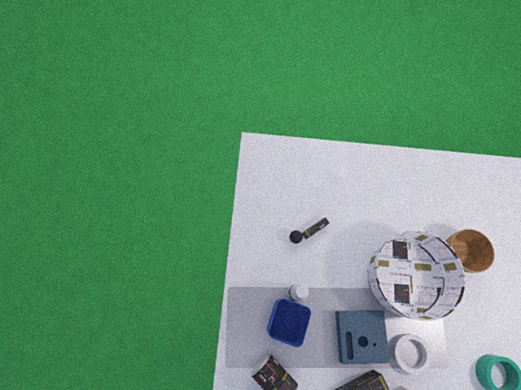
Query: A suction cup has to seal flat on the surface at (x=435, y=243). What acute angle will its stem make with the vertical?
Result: 86°
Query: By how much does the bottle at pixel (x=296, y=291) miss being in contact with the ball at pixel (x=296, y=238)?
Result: 11.9 cm
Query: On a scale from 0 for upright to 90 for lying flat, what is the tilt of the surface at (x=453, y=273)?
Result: 4°
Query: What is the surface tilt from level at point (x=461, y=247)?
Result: 1°
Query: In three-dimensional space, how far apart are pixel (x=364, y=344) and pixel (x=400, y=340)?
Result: 10.0 cm
